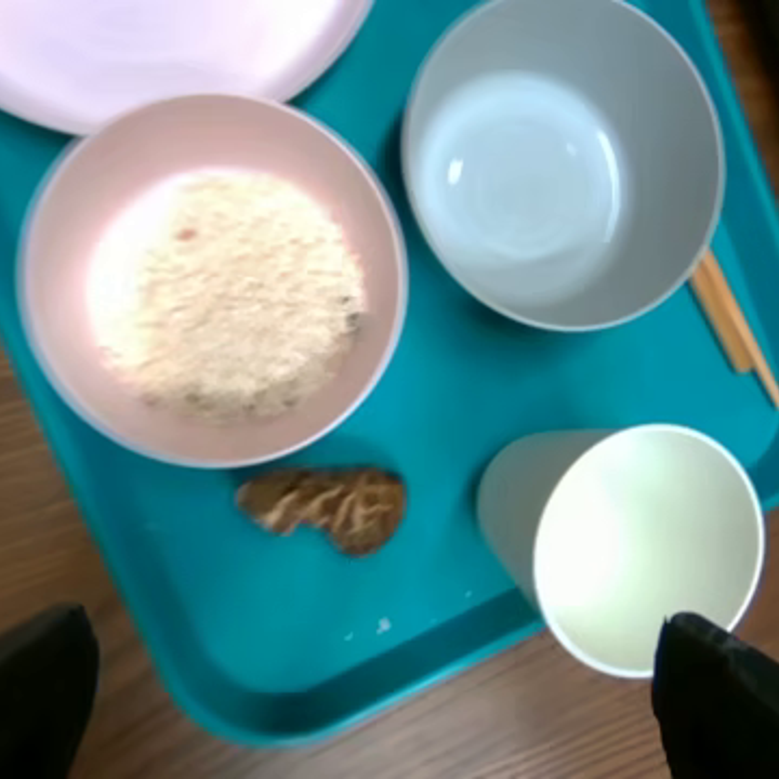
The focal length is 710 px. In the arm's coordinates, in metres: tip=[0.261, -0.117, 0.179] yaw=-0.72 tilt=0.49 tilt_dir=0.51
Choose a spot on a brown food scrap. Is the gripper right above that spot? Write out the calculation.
Brown food scrap: at (345, 500)
Spot straight below the gripper: (296, 487)
Offset right in the picture ≈ 0.017 m
Offset up in the picture ≈ -0.005 m
Picture right, in the arm's axes = (cos(yaw), sin(yaw)) = (cos(-0.72), sin(-0.72)) = (0.752, -0.659)
Picture up, in the arm's axes = (-sin(yaw), cos(yaw)) = (0.659, 0.752)
Move = offset right · picture right + offset up · picture up = 0.017 · (0.752, -0.659) + (-0.005) · (0.659, 0.752) = (0.009, -0.015) m
Goal = tip + move = (0.261, -0.117) + (0.009, -0.015) = (0.270, -0.132) m
Length of the move = √(0.009² + (-0.015)²) = 0.017 m
Lined up (within 0.02 m)? 0.017 < 0.02, so yes
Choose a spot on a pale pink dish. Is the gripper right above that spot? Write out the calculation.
Pale pink dish: at (182, 137)
Spot straight below the gripper: (296, 487)
Offset right in the picture ≈ -0.040 m
Offset up in the picture ≈ 0.120 m
Picture right, in the arm's axes = (cos(yaw), sin(yaw)) = (cos(-0.72), sin(-0.72)) = (0.752, -0.659)
Picture up, in the arm's axes = (-sin(yaw), cos(yaw)) = (0.659, 0.752)
Move = offset right · picture right + offset up · picture up = -0.040 · (0.752, -0.659) + 0.120 · (0.659, 0.752) = (0.049, 0.117) m
Goal = tip + move = (0.261, -0.117) + (0.049, 0.117) = (0.310, 0.000) m
Length of the move = √(0.049² + 0.117²) = 0.127 m
Lined up (within 0.02 m)? 0.127 ≥ 0.02, so no
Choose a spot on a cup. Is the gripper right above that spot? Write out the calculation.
Cup: at (619, 511)
Spot straight below the gripper: (296, 487)
Offset right in the picture ≈ 0.112 m
Offset up in the picture ≈ -0.007 m
Picture right, in the arm's axes = (cos(yaw), sin(yaw)) = (cos(-0.72), sin(-0.72)) = (0.752, -0.659)
Picture up, in the arm's axes = (-sin(yaw), cos(yaw)) = (0.659, 0.752)
Move = offset right · picture right + offset up · picture up = 0.112 · (0.752, -0.659) + (-0.007) · (0.659, 0.752) = (0.080, -0.079) m
Goal = tip + move = (0.261, -0.117) + (0.080, -0.079) = (0.341, -0.196) m
Length of the move = √(0.080² + (-0.079)²) = 0.112 m
Lined up (within 0.02 m)? 0.112 ≥ 0.02, so no
